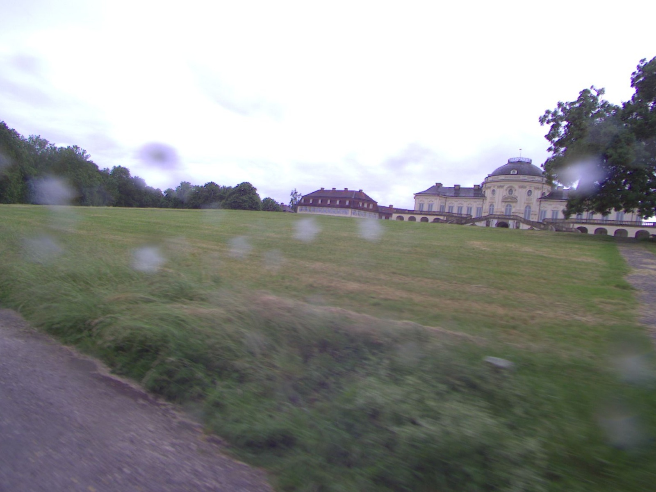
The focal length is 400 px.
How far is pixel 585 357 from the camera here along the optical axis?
4532 mm

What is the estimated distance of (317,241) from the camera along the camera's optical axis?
61.5 ft

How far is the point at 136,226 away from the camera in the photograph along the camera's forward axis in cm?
2204

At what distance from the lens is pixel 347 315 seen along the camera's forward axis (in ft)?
18.5

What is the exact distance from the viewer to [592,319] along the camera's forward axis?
25.2 feet

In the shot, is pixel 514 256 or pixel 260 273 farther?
pixel 514 256

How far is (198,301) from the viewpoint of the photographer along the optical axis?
5.69 metres

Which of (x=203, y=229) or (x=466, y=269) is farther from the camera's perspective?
(x=203, y=229)

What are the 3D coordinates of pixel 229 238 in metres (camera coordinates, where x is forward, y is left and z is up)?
(18.47, 4.47, 0.32)

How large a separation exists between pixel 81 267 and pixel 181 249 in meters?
7.19

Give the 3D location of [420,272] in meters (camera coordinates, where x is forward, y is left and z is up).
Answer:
(11.48, -2.64, -0.74)

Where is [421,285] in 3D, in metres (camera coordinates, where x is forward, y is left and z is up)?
(9.62, -2.24, -0.92)

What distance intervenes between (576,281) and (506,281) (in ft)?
9.39

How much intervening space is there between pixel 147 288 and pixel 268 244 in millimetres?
10889

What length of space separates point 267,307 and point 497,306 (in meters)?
5.07

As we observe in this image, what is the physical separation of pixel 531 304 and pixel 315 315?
560 centimetres

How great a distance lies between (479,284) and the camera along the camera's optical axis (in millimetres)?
10259

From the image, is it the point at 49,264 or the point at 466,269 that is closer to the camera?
the point at 49,264

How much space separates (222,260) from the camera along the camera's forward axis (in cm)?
1220

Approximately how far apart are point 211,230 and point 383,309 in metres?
17.3

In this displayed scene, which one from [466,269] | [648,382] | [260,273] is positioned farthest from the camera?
[466,269]

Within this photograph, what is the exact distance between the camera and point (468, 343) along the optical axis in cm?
488

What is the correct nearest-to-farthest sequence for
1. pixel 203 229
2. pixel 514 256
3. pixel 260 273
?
1. pixel 260 273
2. pixel 514 256
3. pixel 203 229
